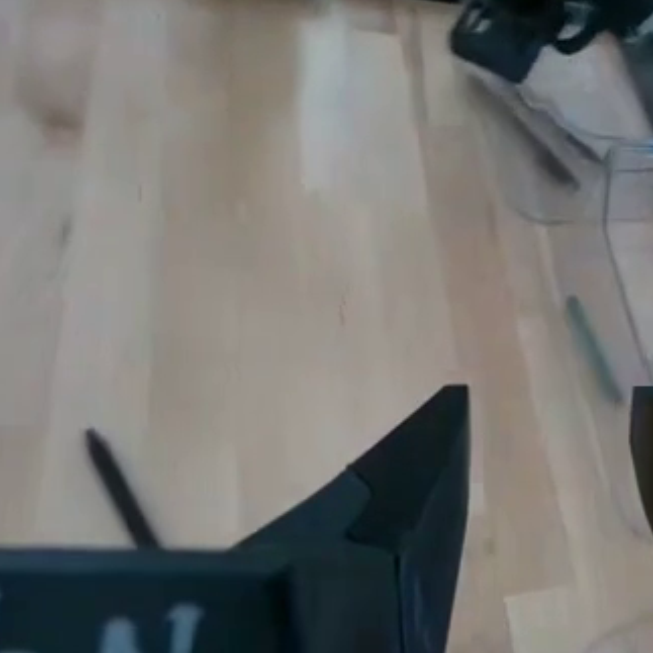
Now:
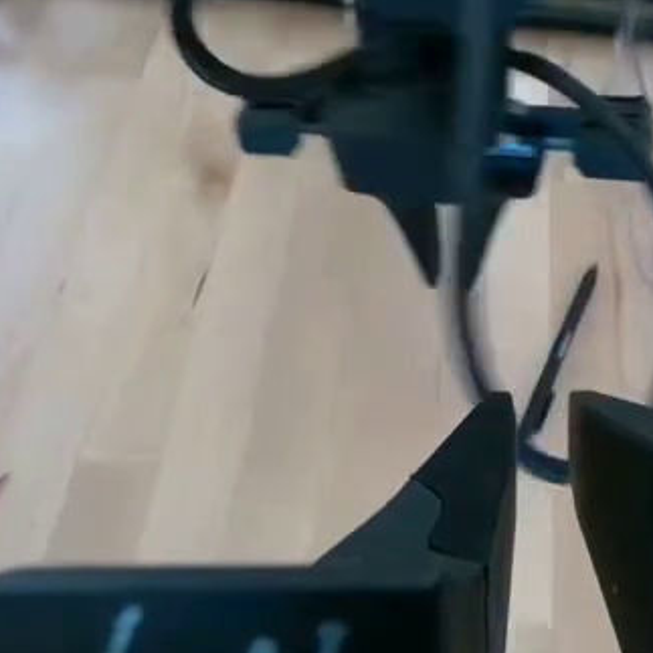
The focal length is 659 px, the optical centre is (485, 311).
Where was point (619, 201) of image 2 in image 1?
[483, 144]
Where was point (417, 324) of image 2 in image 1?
[313, 259]
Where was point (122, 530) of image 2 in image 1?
[14, 492]
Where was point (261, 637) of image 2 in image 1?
on the gripper
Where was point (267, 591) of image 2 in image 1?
on the gripper
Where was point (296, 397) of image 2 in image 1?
[197, 336]
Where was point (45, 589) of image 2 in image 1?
on the gripper
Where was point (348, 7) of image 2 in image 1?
out of view
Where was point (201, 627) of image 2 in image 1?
on the gripper
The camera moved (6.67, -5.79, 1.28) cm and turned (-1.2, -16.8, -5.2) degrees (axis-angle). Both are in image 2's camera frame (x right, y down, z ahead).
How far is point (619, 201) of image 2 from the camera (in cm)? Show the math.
In image 1: (483, 144)
Lens distortion: small
Corrected for the turn = (483, 144) rotated by (1.2, 16.8, 5.2) degrees = (699, 131)
Shift in x = 699 − 619 = 80 px
Pixels from centre = 699 − 485 = 214 px
Depth = (focal length × move right − pixels from centre × move ahead) / shift = (659 × 6.67 − 214 × 1.28) / 80 = (4395.53 − 273.92) / 80 = 4121.61 / 80 = 51.5 cm
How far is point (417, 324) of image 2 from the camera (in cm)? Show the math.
In image 1: (313, 259)
Lens distortion: small
Corrected for the turn = (313, 259) rotated by (1.2, 16.8, 5.2) degrees = (515, 241)
Shift in x = 515 − 417 = 98 px
Pixels from centre = 515 − 485 = 30 px
Depth = (focal length × move right − pixels from centre × move ahead) / shift = (659 × 6.67 − 30 × 1.28) / 98 = (4395.53 − 38.4) / 98 = 4357.13 / 98 = 44.5 cm
